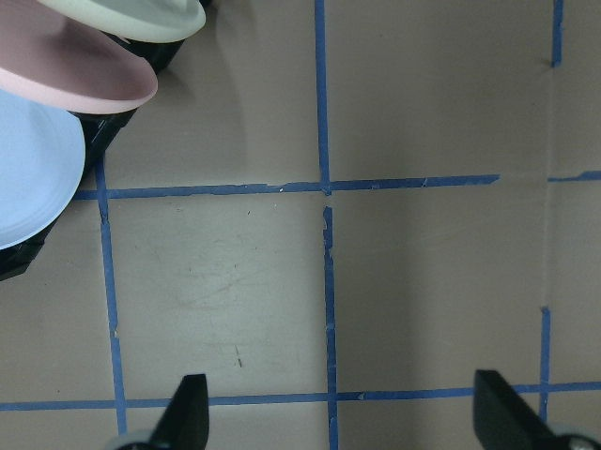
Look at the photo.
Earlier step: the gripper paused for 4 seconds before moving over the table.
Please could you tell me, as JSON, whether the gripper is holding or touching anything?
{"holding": null, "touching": null}
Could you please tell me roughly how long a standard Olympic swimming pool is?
A standard Olympic swimming pool is 50 metres long.
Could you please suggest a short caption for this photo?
Tabletop grid with dishes in the corner
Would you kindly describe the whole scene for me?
A grey-beige surface is marked with blue lines that form a grid, with gaps in some of the lines. In the upper left, pink, light blue and pale green or white dishes sit in or against something black. Two dark gripper fingertips show along the bottom edge.
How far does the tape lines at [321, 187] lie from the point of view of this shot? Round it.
47 cm
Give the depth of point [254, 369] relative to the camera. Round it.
49 cm
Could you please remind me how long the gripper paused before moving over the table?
The gripper paused for 4 seconds.
